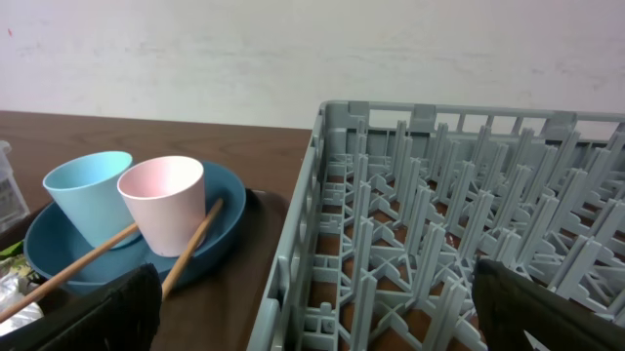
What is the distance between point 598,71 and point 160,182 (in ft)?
2.202

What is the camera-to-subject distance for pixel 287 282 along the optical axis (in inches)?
7.75

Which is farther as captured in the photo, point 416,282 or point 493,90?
point 493,90

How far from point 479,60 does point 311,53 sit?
283 millimetres

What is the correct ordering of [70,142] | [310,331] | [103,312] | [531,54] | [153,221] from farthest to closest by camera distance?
[70,142]
[531,54]
[153,221]
[310,331]
[103,312]

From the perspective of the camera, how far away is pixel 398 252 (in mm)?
317

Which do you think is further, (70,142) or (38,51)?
(38,51)

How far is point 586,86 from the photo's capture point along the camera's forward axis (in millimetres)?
523

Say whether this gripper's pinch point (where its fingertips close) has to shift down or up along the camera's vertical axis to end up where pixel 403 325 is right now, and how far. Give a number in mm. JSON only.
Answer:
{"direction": "down", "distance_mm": 84}

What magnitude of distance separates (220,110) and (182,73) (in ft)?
0.320

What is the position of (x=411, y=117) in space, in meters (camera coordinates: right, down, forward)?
(0.146, -0.081, 0.452)

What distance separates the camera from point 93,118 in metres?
0.671

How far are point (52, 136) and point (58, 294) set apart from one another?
0.440 metres

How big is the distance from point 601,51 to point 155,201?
0.668 m

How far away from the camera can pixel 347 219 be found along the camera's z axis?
364mm

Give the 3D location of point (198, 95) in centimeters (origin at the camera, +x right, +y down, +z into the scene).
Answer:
(-21.9, -15.6, 62.5)

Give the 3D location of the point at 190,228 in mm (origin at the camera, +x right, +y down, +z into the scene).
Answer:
(-111, 51, 296)

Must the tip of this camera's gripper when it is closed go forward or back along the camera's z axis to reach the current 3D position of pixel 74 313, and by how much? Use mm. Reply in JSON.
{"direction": "back", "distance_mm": 29}

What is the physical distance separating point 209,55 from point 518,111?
20.18 inches

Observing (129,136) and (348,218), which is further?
(129,136)

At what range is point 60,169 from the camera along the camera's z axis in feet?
1.018

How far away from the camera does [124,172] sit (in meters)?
0.294

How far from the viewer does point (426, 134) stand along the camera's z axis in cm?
45.4

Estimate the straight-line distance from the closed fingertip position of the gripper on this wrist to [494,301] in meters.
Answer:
0.050

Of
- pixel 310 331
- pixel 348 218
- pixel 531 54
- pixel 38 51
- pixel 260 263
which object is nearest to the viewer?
pixel 310 331

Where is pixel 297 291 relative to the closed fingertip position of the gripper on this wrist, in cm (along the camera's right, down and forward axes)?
(-0.9, 5.0, 13.5)

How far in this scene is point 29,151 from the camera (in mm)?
541
